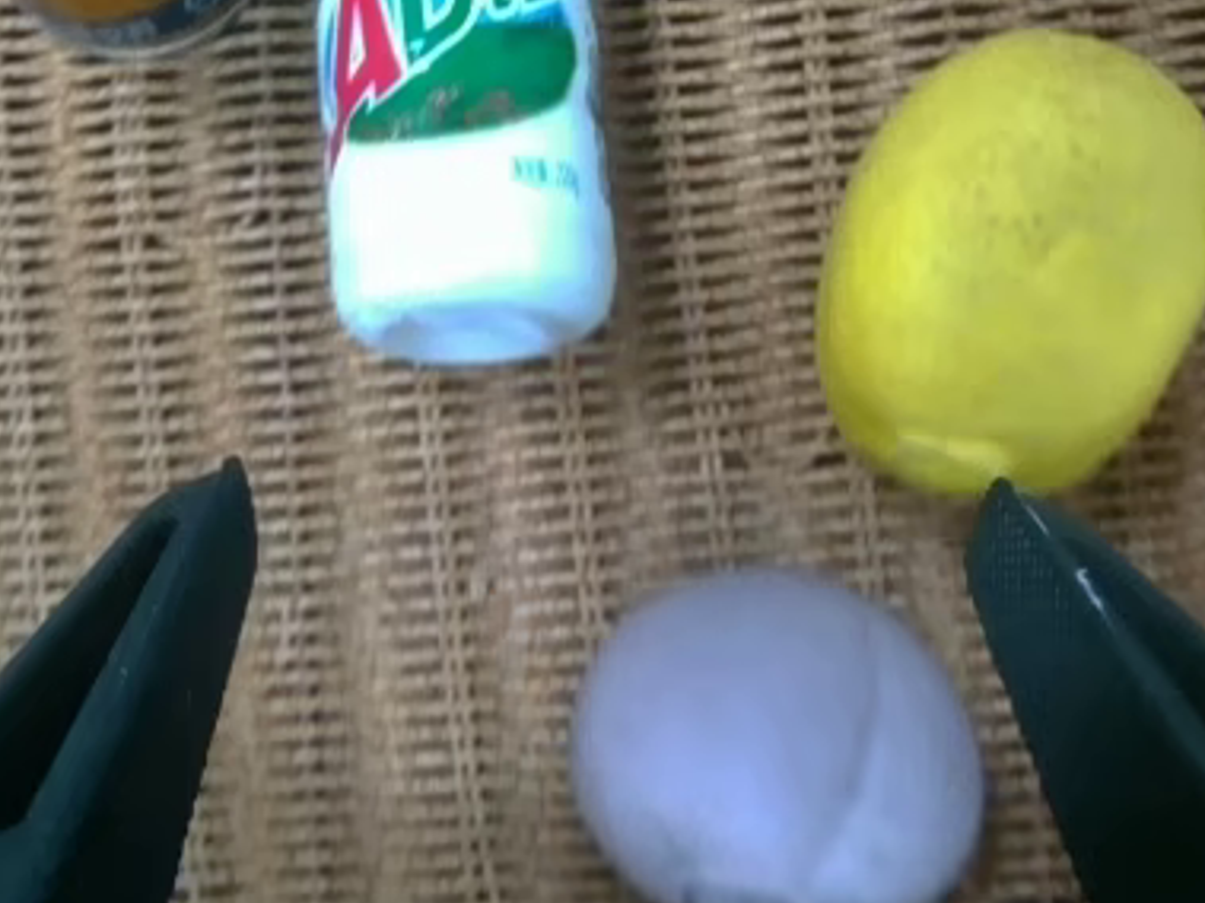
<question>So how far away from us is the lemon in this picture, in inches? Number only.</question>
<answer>6.2</answer>
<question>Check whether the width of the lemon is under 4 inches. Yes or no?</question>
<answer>Yes.</answer>
